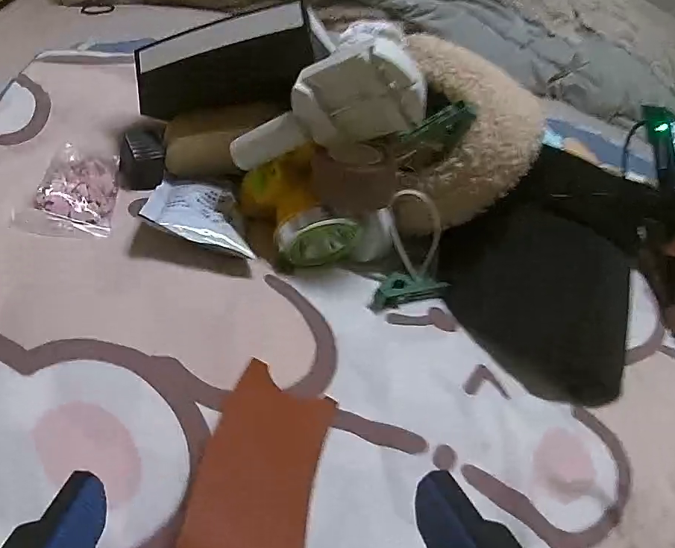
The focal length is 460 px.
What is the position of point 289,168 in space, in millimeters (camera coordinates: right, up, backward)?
(-25, 59, -251)

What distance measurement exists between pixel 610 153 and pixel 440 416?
521 mm

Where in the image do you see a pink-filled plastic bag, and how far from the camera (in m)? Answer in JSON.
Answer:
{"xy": [79, 190], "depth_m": 0.240}

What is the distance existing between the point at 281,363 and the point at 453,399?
0.087 meters

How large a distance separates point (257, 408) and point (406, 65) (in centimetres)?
16.8

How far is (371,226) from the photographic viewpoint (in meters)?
0.262

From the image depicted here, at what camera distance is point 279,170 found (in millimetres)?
251

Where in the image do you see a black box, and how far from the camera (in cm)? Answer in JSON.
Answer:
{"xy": [224, 61], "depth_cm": 24.1}

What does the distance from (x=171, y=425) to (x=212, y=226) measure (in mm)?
113

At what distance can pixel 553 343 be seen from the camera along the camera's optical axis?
24.0 centimetres

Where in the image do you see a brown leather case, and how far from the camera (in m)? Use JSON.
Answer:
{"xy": [253, 501], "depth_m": 0.146}

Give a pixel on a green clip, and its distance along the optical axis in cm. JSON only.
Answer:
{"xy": [406, 291], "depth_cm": 26.2}

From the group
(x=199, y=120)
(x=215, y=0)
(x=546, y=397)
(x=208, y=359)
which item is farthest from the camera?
(x=215, y=0)

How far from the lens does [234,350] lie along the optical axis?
205 millimetres

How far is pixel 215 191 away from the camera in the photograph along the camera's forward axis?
27.1 cm

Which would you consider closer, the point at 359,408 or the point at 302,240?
the point at 359,408

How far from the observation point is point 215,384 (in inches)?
7.42

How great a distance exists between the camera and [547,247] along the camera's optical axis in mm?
271

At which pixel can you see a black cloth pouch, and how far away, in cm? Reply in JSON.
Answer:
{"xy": [551, 307], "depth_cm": 25.2}

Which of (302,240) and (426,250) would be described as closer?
(302,240)

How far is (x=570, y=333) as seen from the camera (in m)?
0.244

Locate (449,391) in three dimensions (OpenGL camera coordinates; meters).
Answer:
(0.058, -0.057, -0.222)
